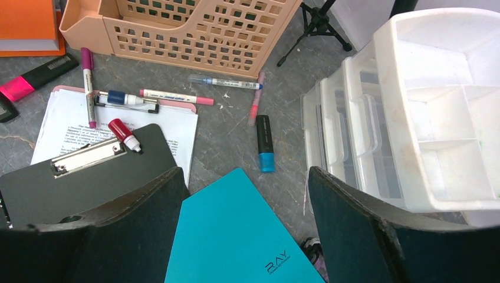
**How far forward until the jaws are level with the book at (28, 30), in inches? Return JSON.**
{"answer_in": 10.7}

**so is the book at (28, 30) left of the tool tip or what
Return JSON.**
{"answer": true}

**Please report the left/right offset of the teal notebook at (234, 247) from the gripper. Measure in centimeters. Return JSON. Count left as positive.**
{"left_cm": 1.9}

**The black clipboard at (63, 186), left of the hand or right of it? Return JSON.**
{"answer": "left"}

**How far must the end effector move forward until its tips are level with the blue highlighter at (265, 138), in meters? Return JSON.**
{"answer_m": 0.208}

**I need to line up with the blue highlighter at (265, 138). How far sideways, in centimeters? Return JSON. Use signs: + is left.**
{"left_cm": -3.0}

